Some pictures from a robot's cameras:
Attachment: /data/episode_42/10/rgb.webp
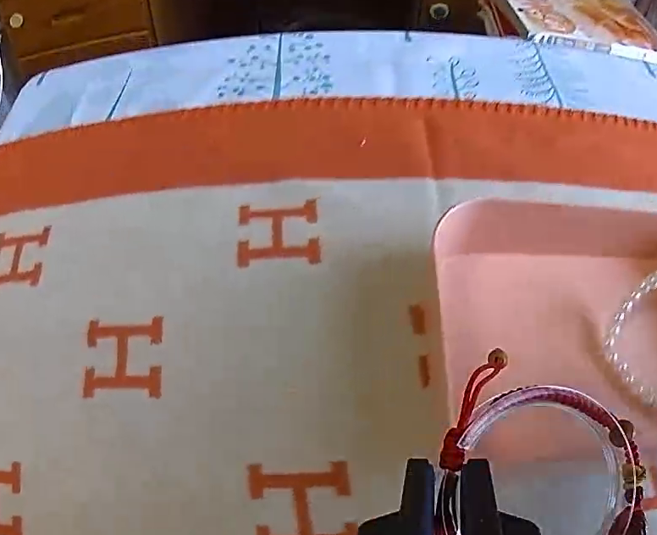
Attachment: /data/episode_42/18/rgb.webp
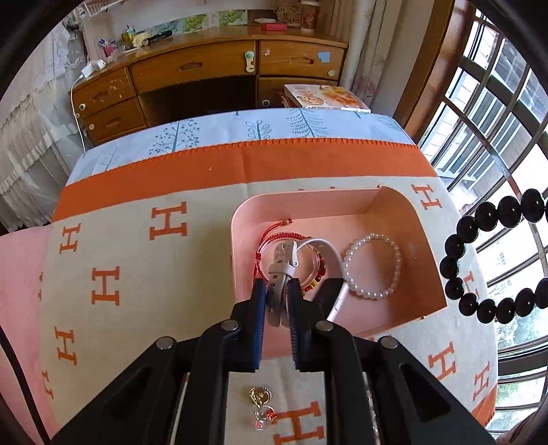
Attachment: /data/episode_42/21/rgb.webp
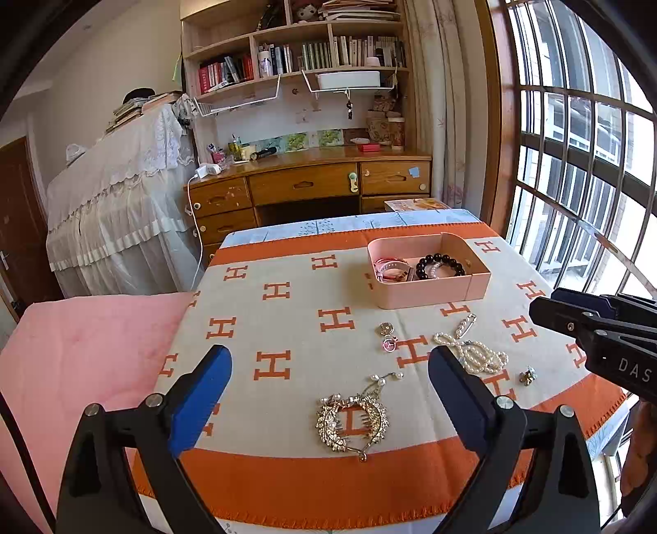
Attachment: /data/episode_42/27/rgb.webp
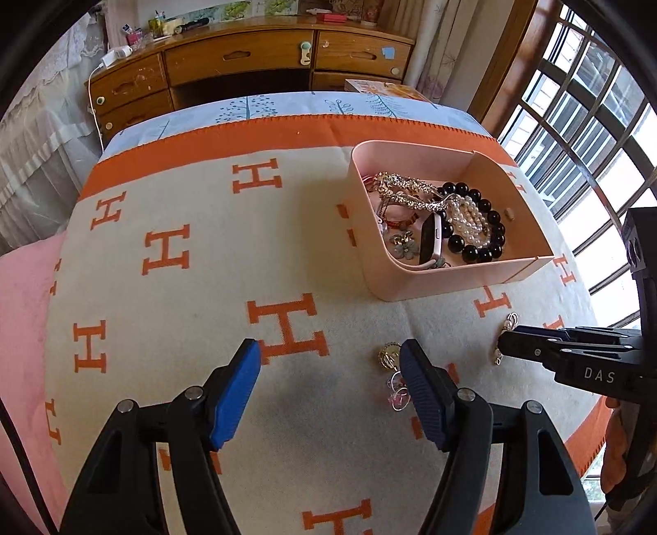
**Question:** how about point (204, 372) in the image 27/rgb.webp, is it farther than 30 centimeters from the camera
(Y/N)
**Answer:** N

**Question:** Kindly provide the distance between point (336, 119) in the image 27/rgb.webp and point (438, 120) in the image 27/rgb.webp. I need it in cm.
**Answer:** 18.5 centimeters

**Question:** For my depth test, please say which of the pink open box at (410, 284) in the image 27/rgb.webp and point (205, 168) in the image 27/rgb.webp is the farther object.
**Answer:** point (205, 168) in the image 27/rgb.webp

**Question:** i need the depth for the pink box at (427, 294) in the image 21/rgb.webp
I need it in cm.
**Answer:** 33.9 centimeters

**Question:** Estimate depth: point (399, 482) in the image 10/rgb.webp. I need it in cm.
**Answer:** 21.6 centimeters

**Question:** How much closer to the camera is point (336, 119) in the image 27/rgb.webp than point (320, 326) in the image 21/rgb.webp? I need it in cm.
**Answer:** 6.5 centimeters

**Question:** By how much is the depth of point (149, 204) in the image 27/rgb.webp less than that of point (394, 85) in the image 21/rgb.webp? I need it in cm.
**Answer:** 76.4 centimeters

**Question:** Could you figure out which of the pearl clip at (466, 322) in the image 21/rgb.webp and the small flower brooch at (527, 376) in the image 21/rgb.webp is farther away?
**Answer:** the pearl clip

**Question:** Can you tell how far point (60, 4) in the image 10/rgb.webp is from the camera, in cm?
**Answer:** 82.7 centimeters

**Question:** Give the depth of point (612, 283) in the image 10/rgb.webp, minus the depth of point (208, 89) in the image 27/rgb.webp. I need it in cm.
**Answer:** -37.3 centimeters

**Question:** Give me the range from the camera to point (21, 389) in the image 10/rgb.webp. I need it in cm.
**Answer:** 24.9 centimeters

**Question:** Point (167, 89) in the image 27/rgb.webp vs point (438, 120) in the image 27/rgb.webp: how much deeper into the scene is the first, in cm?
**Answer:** 22.4 centimeters

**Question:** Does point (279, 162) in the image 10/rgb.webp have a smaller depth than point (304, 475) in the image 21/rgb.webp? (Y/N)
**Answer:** N

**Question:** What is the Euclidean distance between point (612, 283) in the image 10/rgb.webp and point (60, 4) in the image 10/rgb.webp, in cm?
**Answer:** 104.4 centimeters

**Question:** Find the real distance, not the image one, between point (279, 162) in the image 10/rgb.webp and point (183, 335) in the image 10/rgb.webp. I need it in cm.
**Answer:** 12.4 centimeters

